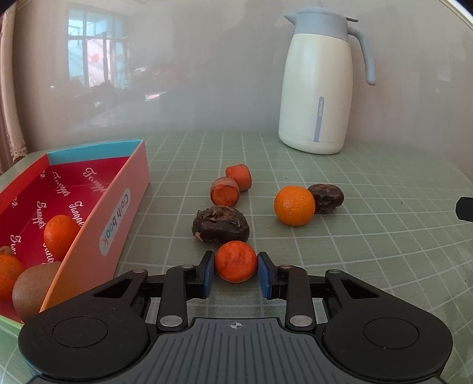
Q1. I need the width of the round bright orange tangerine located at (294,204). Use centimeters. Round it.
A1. about 4 cm

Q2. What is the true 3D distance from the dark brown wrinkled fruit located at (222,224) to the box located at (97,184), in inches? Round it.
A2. about 8 in

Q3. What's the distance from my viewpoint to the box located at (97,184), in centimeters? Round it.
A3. about 26 cm

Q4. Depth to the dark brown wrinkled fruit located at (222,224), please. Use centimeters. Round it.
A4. about 17 cm

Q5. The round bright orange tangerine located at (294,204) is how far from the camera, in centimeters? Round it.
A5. about 19 cm

